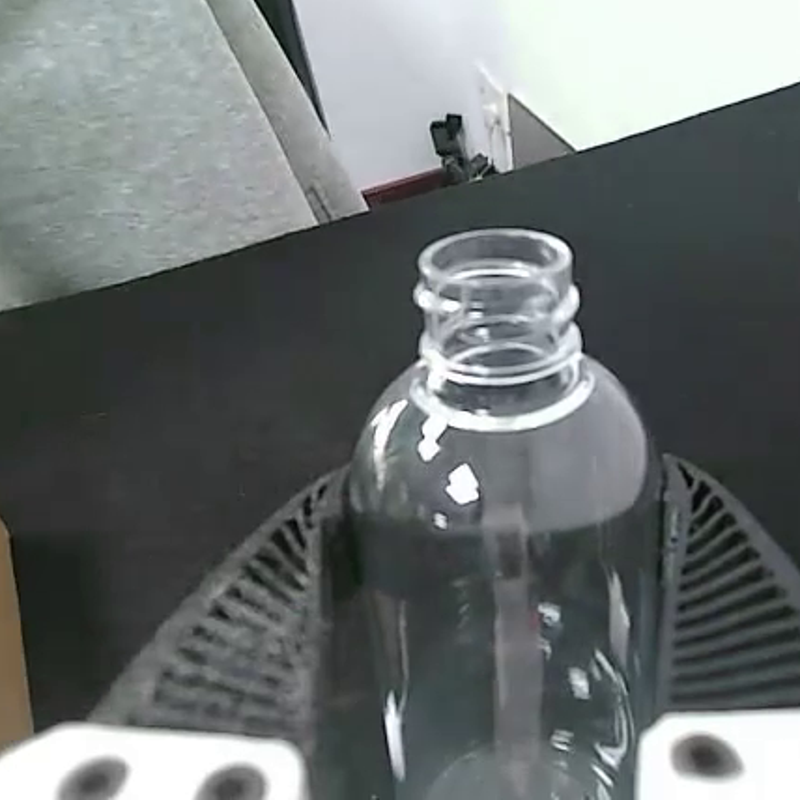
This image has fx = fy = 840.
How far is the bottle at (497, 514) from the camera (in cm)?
11.7
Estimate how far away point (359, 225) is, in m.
0.453
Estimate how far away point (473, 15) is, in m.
1.210
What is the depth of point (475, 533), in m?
0.108
